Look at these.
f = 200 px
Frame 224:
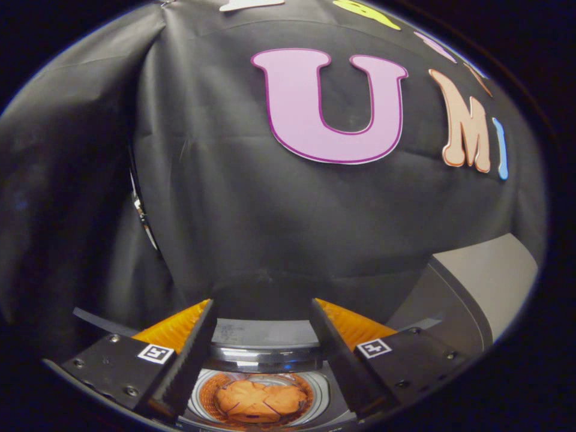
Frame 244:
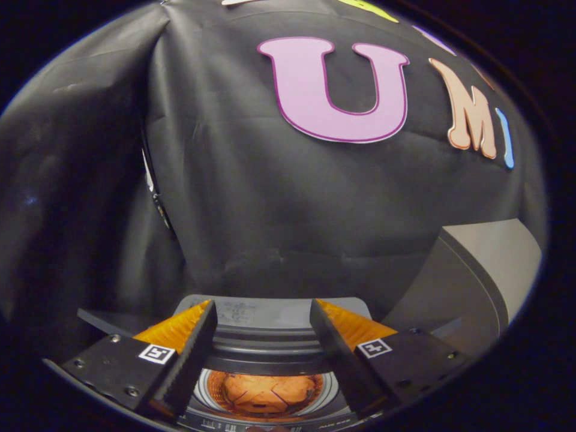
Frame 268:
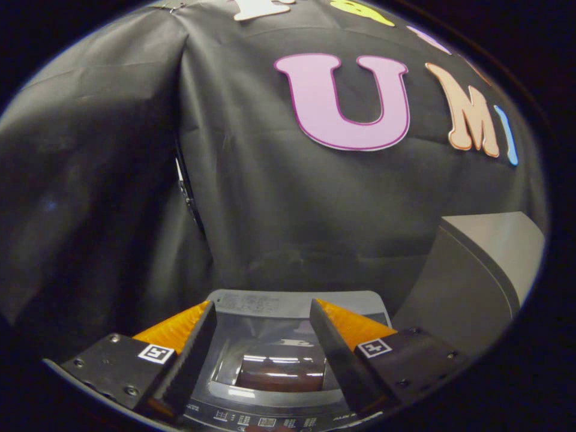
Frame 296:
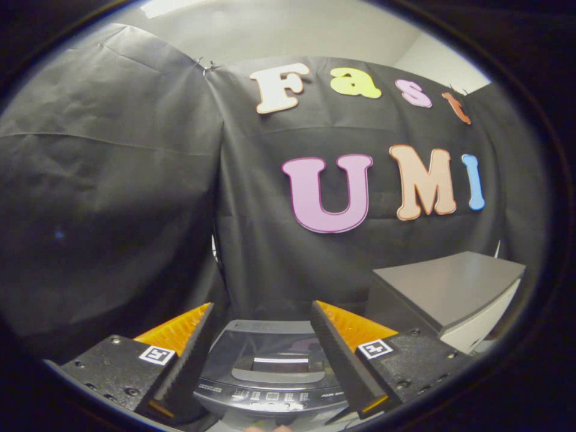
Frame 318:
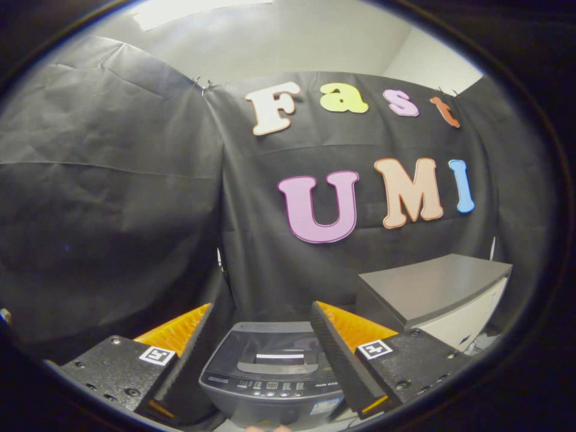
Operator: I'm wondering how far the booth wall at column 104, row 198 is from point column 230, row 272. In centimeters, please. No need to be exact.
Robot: Approximately 43 cm.
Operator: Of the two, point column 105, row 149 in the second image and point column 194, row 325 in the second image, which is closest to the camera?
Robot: Point column 194, row 325 in the second image.
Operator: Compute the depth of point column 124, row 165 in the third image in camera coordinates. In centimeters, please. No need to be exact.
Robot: Approximately 21 cm.
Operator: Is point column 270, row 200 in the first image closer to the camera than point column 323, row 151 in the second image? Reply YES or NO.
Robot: NO.
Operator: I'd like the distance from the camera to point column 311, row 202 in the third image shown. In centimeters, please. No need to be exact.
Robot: Approximately 30 cm.
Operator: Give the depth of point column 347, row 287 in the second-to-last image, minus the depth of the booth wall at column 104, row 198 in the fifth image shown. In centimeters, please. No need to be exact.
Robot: 24 cm.
